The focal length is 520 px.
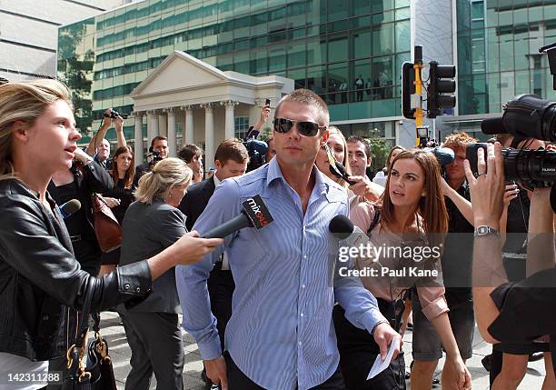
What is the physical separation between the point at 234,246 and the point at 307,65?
47.4 m

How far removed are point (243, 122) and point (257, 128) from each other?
4691cm

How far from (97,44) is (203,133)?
71.6ft

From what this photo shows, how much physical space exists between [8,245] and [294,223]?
1.20 meters

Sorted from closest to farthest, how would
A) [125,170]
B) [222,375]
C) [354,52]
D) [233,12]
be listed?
1. [222,375]
2. [125,170]
3. [354,52]
4. [233,12]

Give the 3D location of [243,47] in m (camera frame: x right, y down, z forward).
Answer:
(-3.50, -15.11, 53.00)

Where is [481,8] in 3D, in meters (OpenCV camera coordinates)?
(15.53, -14.18, 39.31)

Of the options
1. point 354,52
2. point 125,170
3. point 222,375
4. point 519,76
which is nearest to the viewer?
point 222,375

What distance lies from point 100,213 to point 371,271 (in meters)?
2.79

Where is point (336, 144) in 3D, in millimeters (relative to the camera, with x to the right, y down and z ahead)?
(531, -461, 4680)

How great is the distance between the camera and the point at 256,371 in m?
2.31

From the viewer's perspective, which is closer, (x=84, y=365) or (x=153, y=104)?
(x=84, y=365)

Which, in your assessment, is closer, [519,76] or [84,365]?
[84,365]

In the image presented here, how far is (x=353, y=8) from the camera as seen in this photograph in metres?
45.2

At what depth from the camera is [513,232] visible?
13.1 feet

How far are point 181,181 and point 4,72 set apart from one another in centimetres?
5742

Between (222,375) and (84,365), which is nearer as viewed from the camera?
(84,365)

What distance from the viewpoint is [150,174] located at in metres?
4.19

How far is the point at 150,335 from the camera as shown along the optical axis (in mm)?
3744

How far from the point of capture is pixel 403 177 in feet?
11.7

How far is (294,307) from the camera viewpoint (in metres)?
2.34

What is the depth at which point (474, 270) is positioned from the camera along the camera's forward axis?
1954 millimetres

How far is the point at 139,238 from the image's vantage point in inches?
153
